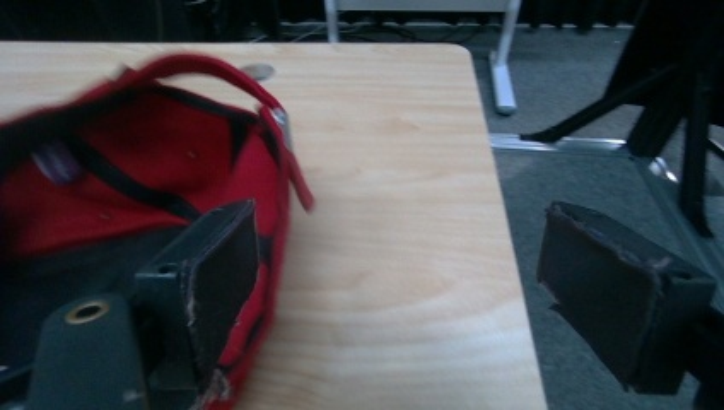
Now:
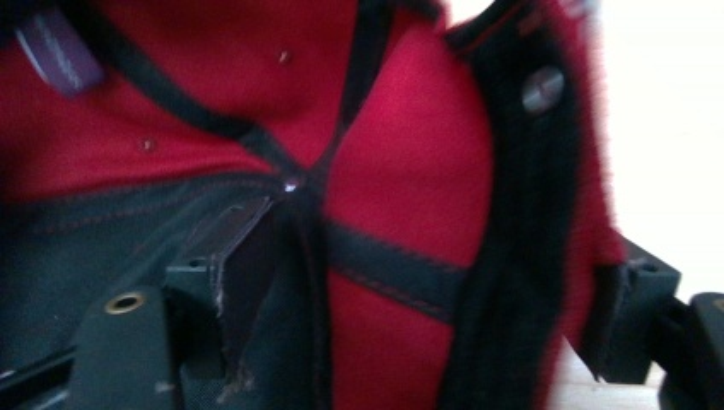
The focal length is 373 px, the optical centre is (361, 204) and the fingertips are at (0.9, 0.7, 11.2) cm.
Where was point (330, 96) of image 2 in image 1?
[222, 175]
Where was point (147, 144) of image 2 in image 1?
[105, 215]
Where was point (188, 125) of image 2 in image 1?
[133, 200]
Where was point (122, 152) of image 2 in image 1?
[87, 222]
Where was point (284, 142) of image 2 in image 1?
[196, 206]
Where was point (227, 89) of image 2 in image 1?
[157, 175]
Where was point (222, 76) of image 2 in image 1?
[154, 167]
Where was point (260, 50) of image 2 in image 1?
[177, 152]
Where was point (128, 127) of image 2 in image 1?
[94, 205]
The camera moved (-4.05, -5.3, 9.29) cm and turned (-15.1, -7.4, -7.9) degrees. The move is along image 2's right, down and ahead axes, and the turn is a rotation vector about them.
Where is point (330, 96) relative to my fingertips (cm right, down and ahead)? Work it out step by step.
In image 1: (222, 175)
Lens distortion: small
With the camera's turn undone = (222, 175) rotated by (15.1, 7.4, 7.9) degrees = (280, 58)
Disparity in x = 280 - 330 = -50 px
Pixels from centre = 280 - 361 = -81 px
Depth = (focal length * move right - pixels from centre * move ahead) / disparity = (373 * (-4.05) - (-81) * 9.29) / (-50) = (-1510.65 - (-752.49)) / (-50) = -758.16 / (-50) = 15.2 cm
Right of the camera = (x - centre x) * depth / focal length = (330 - 361) * 15.2 / 373 = -1.3 cm
Down from the camera = (y - centre y) * depth / focal length = (96 - 204) * 15.2 / 373 = -4.4 cm
Offset = (right, down, depth) - fingertips = (-1.3, -4.4, 15.2) - (0.9, 0.7, 11.2) = (-2.2, -5.1, 4.0) cm
Between the fingers? no
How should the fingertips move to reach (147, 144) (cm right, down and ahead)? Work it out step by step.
In image 1: (105, 215)
Lens distortion: small
With the camera's turn undone = (105, 215) rotated by (15.1, 7.4, 7.9) degrees = (170, 87)
Disparity in y = 87 - 144 = -57 px
Pixels from centre = 87 - 204 = -117 px
Depth = (focal length * move down - pixels from centre * move ahead) / disparity = (373 * (-5.3) - (-117) * 9.29) / (-57) = (-1976.9 - (-1086.93)) / (-57) = -889.97 / (-57) = 15.6 cm
Right of the camera = (x - centre x) * depth / focal length = (147 - 361) * 15.6 / 373 = -9.0 cm
Down from the camera = (y - centre y) * depth / focal length = (144 - 204) * 15.6 / 373 = -2.5 cm
Offset = (right, down, depth) - fingertips = (-9.0, -2.5, 15.6) - (0.9, 0.7, 11.2) = (-9.9, -3.2, 4.4) cm
Between the fingers? no
